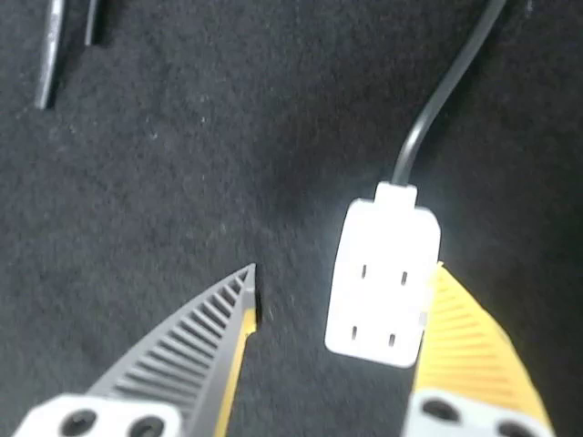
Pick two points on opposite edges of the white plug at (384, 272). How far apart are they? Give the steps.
Actual size ~ 5.1 cm
Edges: (369, 360), (399, 186)
Size in pixels = sqrt((399 - 369)**2 + (360 - 186)**2) = 177 px
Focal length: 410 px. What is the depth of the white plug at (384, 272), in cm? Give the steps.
Depth = focal length * actual size / size in pixels = 410 * 5.1 / 177 = 11.8 cm
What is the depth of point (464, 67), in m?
0.126
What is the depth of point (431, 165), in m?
0.134
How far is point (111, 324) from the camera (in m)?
0.156
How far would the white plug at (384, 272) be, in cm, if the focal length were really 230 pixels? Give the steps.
Depth = focal length * actual size / size in pixels = 230 * 5.1 / 177 = 6.6 cm
